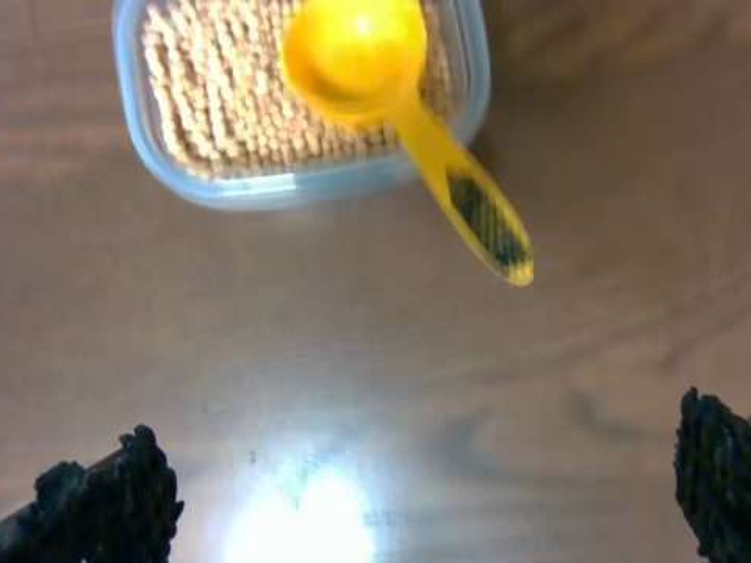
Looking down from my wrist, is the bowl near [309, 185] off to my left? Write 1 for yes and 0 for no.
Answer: 1
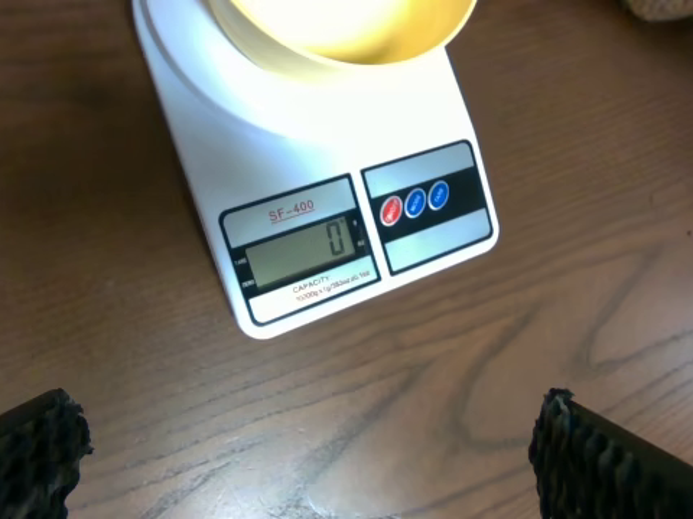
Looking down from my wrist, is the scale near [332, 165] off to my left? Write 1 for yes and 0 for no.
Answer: 0
